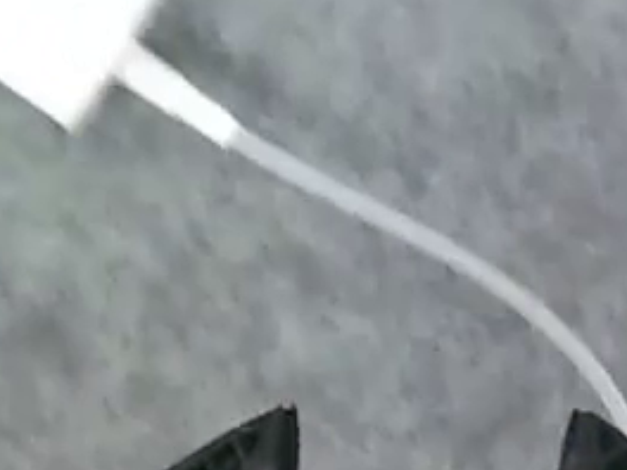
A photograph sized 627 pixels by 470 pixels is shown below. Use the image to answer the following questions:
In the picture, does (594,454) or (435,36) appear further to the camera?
(435,36)

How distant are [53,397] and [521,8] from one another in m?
0.095

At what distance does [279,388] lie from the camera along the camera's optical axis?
171mm

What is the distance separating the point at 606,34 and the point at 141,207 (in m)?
0.080

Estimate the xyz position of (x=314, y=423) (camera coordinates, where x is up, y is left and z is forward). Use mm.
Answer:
(-31, 0, 173)

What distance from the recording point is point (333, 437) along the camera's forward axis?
0.174 meters

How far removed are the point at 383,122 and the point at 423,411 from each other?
49 millimetres

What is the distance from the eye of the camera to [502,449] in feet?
0.594

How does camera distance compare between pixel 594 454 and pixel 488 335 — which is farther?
pixel 488 335

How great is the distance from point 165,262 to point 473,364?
54mm

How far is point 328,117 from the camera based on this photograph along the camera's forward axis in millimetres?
167

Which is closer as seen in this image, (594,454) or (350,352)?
(594,454)

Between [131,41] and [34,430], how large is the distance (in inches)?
2.36

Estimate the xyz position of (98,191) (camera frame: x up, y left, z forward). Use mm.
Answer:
(6, 32, 161)

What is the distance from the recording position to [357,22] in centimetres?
16.6

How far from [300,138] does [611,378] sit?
2.74 inches

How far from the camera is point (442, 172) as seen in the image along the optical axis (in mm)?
172

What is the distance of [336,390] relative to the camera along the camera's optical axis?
0.173m

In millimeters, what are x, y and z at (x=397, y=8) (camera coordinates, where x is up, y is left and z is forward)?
(35, -13, 167)

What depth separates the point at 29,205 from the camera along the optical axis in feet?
0.523

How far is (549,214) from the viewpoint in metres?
0.177
